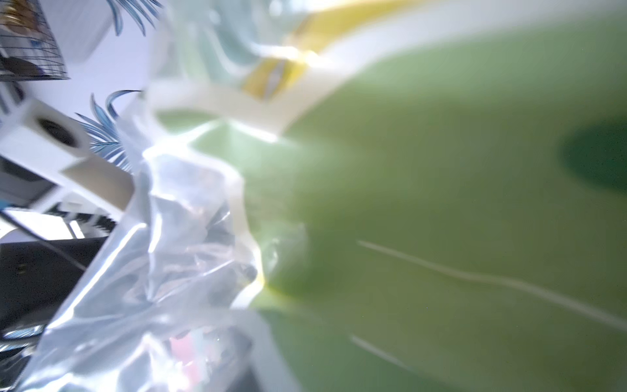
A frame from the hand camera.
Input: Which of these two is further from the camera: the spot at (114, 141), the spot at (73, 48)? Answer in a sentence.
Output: The spot at (114, 141) sits farther back.
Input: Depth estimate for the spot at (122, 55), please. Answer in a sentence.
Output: Its depth is about 503 mm.
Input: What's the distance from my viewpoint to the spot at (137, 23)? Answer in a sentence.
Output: I'd estimate 498 mm.
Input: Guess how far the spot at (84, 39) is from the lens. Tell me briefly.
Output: 465 mm or so.
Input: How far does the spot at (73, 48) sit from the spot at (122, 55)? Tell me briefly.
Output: Just about 82 mm.
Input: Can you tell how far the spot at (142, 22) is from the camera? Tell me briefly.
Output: 502 mm or so.
